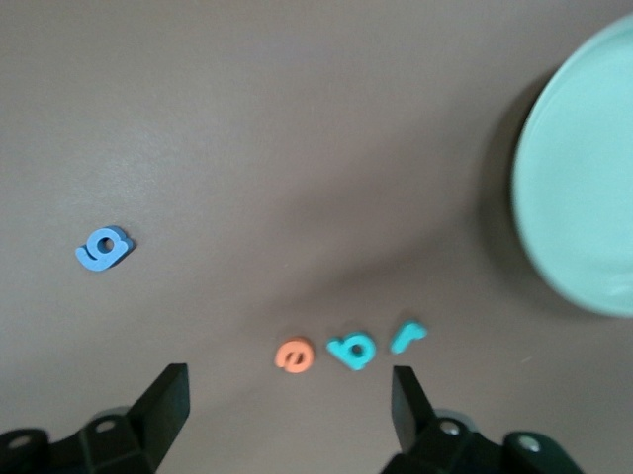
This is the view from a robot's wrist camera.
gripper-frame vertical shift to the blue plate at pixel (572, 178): Up 90 mm
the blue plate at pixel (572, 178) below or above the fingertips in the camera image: Above
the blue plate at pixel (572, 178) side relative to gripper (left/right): Right
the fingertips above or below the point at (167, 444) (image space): Above
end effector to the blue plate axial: 114 mm
